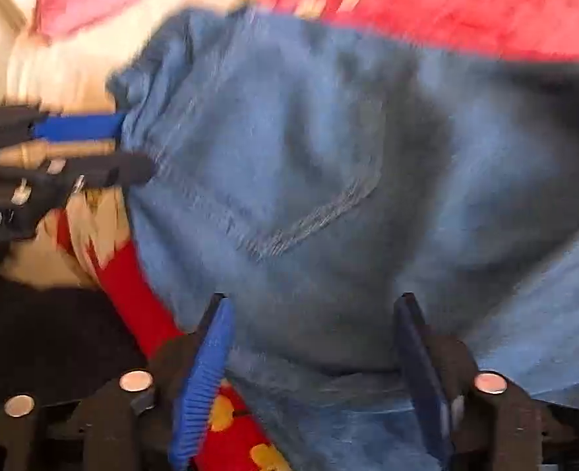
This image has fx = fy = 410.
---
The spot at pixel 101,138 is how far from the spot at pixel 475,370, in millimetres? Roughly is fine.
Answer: 211 mm
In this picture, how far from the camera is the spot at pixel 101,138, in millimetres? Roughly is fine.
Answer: 206 mm
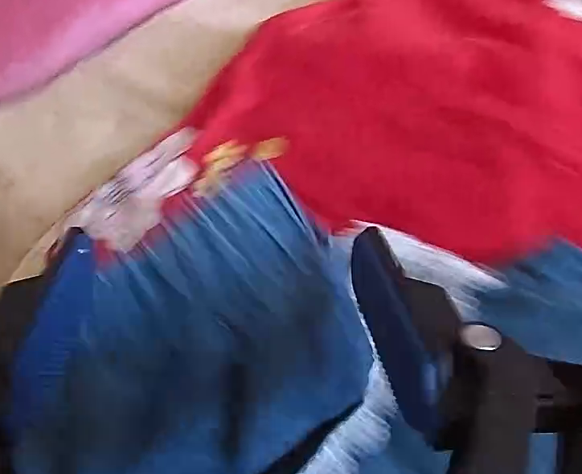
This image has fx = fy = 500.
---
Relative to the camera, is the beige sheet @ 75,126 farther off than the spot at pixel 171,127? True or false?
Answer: true
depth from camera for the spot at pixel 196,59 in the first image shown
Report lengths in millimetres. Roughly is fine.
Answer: 200 mm
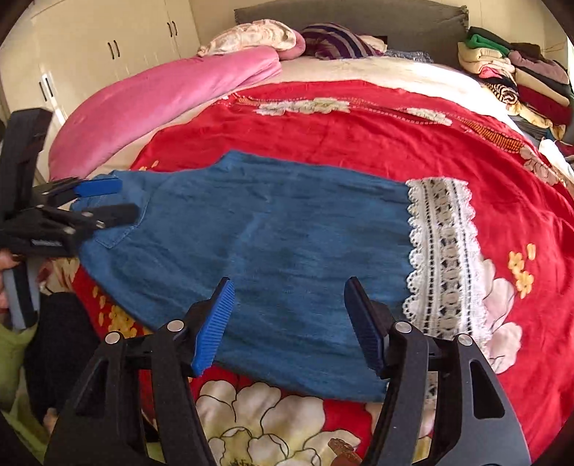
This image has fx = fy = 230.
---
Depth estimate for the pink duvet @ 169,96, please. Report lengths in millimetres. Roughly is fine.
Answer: 568 mm
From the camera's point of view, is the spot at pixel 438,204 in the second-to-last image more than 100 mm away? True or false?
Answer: true
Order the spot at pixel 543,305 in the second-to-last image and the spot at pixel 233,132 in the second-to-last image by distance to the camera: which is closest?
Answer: the spot at pixel 543,305 in the second-to-last image
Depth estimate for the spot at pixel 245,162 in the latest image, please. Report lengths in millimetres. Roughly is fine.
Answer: 271 mm
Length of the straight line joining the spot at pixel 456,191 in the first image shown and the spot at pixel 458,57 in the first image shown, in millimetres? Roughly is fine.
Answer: 79 mm
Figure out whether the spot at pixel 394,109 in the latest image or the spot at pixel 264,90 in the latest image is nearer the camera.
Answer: the spot at pixel 394,109 in the latest image
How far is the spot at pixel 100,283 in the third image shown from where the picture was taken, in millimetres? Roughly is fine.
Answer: 192 mm
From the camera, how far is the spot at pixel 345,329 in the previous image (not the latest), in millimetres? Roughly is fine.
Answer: 202 mm
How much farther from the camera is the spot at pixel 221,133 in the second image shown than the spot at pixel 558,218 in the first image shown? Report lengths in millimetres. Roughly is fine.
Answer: 227 mm
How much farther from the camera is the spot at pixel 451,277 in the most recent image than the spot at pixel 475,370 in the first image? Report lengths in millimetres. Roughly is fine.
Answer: 48 mm
